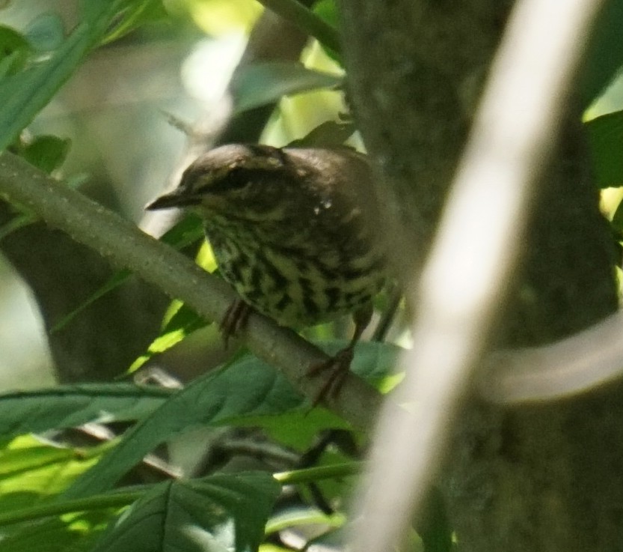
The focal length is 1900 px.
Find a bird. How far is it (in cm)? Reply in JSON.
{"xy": [289, 236], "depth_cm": 57.1}
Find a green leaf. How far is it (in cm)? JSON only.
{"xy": [196, 413], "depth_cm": 43.4}
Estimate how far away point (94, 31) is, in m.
0.348
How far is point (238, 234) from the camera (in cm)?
55.6
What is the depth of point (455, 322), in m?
0.257
